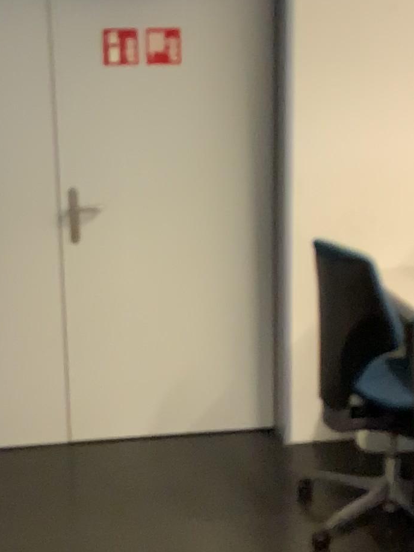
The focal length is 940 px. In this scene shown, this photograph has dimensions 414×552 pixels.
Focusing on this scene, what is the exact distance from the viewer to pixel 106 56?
12.2 ft

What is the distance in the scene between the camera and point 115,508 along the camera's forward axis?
134 inches

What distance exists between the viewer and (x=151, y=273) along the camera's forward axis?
3.95 m

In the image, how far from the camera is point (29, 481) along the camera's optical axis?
3.65 meters

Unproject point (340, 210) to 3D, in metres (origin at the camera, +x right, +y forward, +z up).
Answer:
(0.54, 3.82, 0.27)

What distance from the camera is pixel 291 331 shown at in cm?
400

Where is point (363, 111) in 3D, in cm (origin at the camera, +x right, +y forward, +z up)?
(62, 373, 65)

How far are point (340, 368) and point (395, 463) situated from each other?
0.69m

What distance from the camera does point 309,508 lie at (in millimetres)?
3310

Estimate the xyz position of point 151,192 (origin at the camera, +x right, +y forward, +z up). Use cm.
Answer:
(-23, 387, 34)

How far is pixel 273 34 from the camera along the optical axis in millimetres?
3792

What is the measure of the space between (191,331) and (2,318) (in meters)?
0.80

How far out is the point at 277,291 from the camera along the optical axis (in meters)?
4.04

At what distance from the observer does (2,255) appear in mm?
3822
